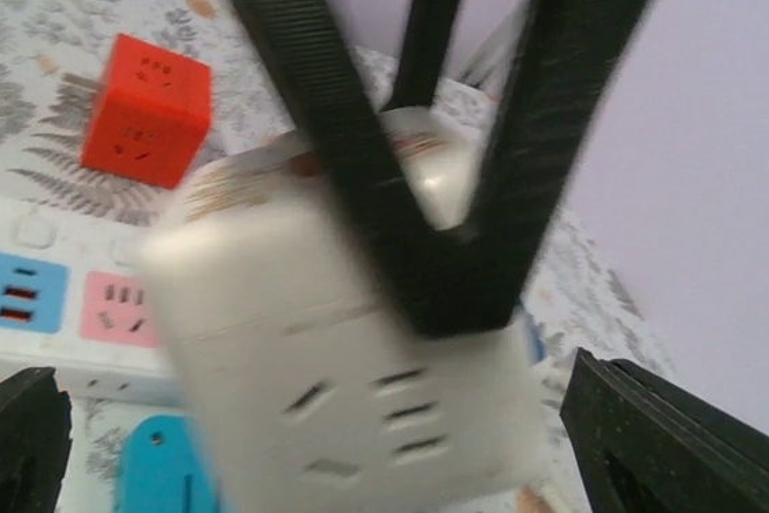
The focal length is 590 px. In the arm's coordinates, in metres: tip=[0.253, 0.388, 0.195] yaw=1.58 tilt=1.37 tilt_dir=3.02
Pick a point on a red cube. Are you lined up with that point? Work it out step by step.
Red cube: at (145, 107)
Going straight down, the gripper lands at: (330, 398)
Offset right in the picture ≈ -0.043 m
Offset up in the picture ≈ 0.215 m
Picture right, in the arm's axes = (cos(yaw), sin(yaw)) = (cos(1.58), sin(1.58)) = (-0.009, 1.000)
Picture up, in the arm's axes = (-sin(yaw), cos(yaw)) = (-1.000, -0.009)
Move = offset right × picture right + offset up × picture up = -0.043 × (-0.009, 1.000) + 0.215 × (-1.000, -0.009) = (-0.215, -0.045) m
Target = tip + move = (0.253, 0.388) + (-0.215, -0.045) = (0.038, 0.343) m
Distance to move = √((-0.215)² + (-0.045)²) = 0.220 m
Lined up (within 0.02 m)? 0.220 ≥ 0.02, so no
